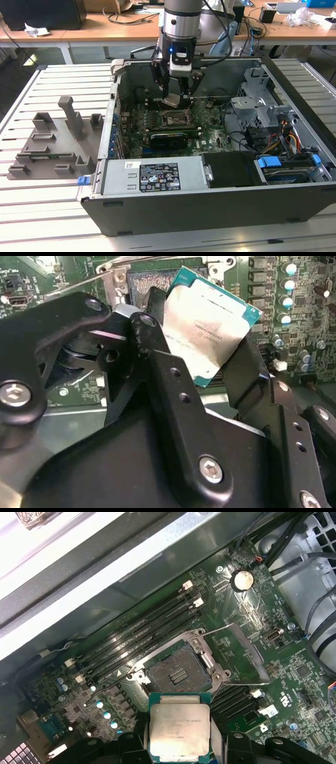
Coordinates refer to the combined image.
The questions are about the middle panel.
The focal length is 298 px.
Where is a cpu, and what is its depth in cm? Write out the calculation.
Pixel: (206, 332)
Edges: (165, 299), (233, 351)
Apparent size = sqrt((233 - 165)**2 + (351 - 299)**2) = 86 px
Real size ~ 4.3 cm
Depth = focal length * real size / apparent size = 298 * 4.3 / 86 = 14.9 cm
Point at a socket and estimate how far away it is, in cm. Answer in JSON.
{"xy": [139, 287], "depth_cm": 22.3}
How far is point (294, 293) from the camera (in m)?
0.237
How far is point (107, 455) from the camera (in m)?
0.066
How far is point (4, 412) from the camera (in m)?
0.060
